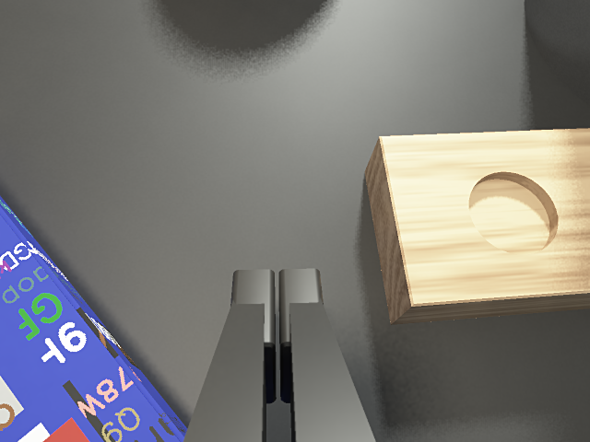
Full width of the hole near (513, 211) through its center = 0.9 inches
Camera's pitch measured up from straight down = 24 deg
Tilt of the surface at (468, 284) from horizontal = 0 deg
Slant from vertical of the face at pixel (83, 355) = 90 deg
